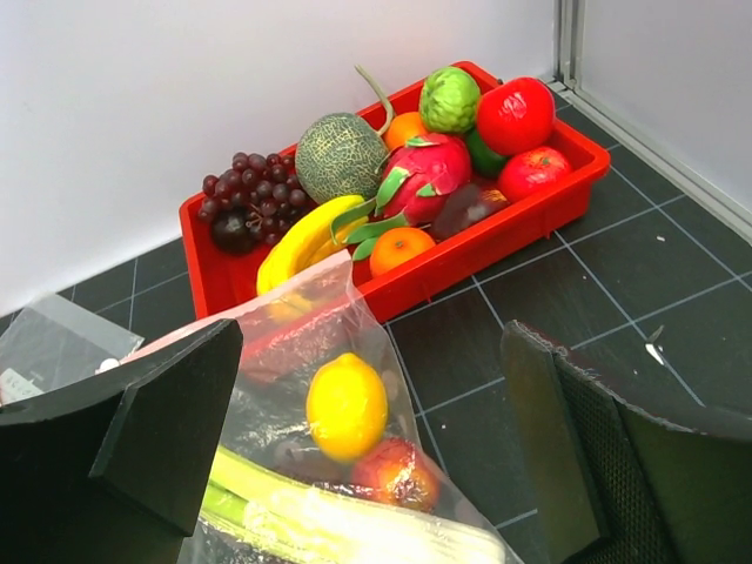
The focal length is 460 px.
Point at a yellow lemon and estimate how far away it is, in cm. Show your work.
Position in the image: (346, 404)
Edge pixels: (325, 364), (368, 451)
Apparent span = √((368 − 325)² + (451 − 364)²) = 97 px
Real span ≈ 7.5 cm
Depth = focal length × real span ÷ apparent span = 460 × 7.5 ÷ 97 = 35.6 cm
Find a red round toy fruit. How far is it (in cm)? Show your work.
Position in the image: (518, 111)
Edge pixels: (481, 134), (552, 99)
Apparent span = √((552 − 481)² + (134 − 99)²) = 79 px
Real span ≈ 7.6 cm
Depth = focal length × real span ÷ apparent span = 460 × 7.6 ÷ 79 = 44.3 cm
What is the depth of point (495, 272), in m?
0.490
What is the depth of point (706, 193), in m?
0.477
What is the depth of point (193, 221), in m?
0.578
